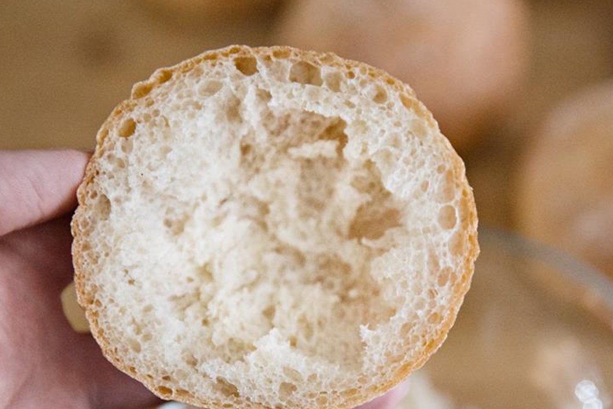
**The bread roll seen at (x=271, y=232) is less than 0.5 m from camera, true?**
Yes

**Range to the spot at pixel (x=206, y=161)? Use m.**
0.308 m

**Tell me if the spot at pixel (x=391, y=269) is farther away than the spot at pixel (x=17, y=3).**
No

**is the camera less than 0.2 m away from the spot at pixel (x=339, y=286)**
No

**Estimate the real-world distance between the bread roll seen at (x=271, y=232) and the spot at pixel (x=206, y=161). Use m.**
0.025 m

